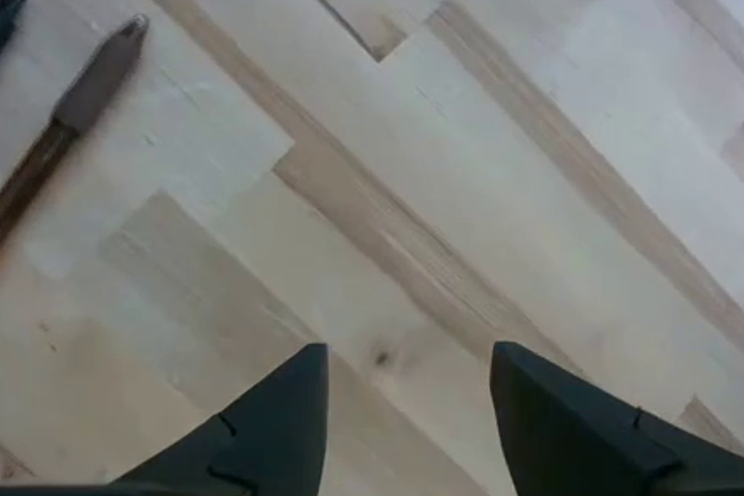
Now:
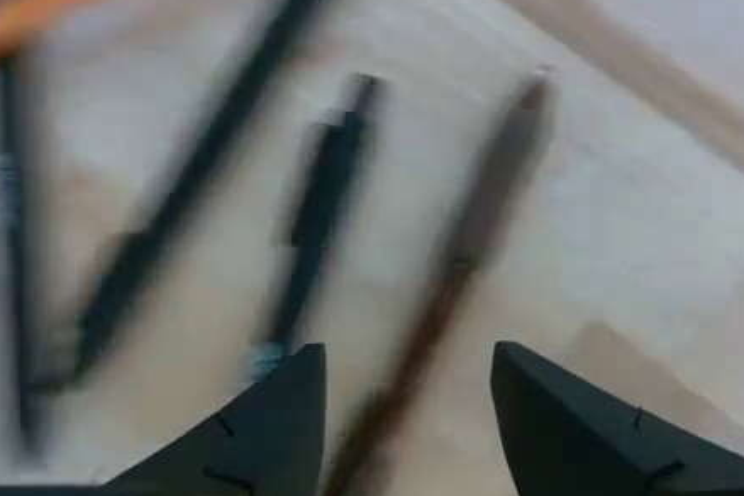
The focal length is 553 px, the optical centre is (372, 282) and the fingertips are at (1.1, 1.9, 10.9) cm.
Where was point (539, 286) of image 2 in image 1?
[125, 160]
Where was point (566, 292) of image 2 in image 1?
[144, 167]
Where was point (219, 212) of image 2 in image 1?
out of view
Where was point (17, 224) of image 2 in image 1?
out of view
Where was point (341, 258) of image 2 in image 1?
out of view
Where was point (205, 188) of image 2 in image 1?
out of view
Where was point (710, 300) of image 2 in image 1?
[239, 189]
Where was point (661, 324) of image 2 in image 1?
[206, 200]
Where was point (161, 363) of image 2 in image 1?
out of view
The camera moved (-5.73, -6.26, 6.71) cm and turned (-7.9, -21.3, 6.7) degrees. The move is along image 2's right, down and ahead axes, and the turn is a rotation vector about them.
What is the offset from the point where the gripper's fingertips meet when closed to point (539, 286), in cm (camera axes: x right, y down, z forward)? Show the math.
Match in image 1: (125, 160)
Lens distortion: small
With the camera's turn undone = (125, 160) rotated by (7.9, 21.3, -6.7) degrees = (325, 109)
Disparity in x = 325 - 539 = -214 px
Pixels from centre = 325 - 372 = -47 px
Depth = (focal length · move right - pixels from centre · move ahead) / disparity = (553 · (-5.73) - (-47) · 6.71) / (-214) = (-3168.69 - (-315.37)) / (-214) = -2853.32 / (-214) = 13.3 cm
Right of the camera = (x - centre x) · depth / focal length = (539 - 372) · 13.3 / 553 = 4.0 cm
Down from the camera = (y - centre y) · depth / focal length = (286 - 282) · 13.3 / 553 = 0.1 cm
From the fingertips = (right, down, depth) - fingertips = (4.0, 0.1, 13.3) - (1.1, 1.9, 10.9) = (2.9, -1.8, 2.4) cm
Between the fingers? no
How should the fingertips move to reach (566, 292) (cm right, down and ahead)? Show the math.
Match in image 1: (144, 167)
Lens distortion: small
With the camera's turn undone = (144, 167) rotated by (7.9, 21.3, -6.7) degrees = (342, 112)
Disparity in x = 342 - 566 = -224 px
Pixels from centre = 342 - 372 = -30 px
Depth = (focal length · move right - pixels from centre · move ahead) / disparity = (553 · (-5.73) - (-30) · 6.71) / (-224) = (-3168.69 - (-201.3)) / (-224) = -2967.39 / (-224) = 13.2 cm
Right of the camera = (x - centre x) · depth / focal length = (566 - 372) · 13.2 / 553 = 4.6 cm
Down from the camera = (y - centre y) · depth / focal length = (292 - 282) · 13.2 / 553 = 0.2 cm
From the fingertips = (right, down, depth) - fingertips = (4.6, 0.2, 13.2) - (1.1, 1.9, 10.9) = (3.5, -1.7, 2.3) cm
Between the fingers? no
